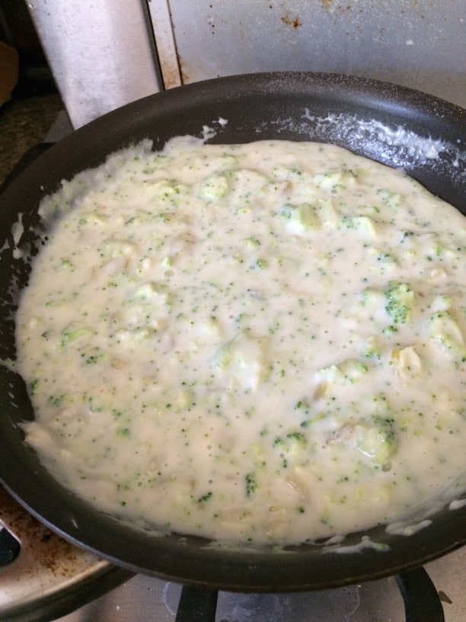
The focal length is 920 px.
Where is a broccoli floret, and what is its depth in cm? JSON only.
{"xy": [399, 302], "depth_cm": 49.9}
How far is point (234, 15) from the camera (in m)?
0.580
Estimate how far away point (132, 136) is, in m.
0.587
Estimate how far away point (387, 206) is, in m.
0.562
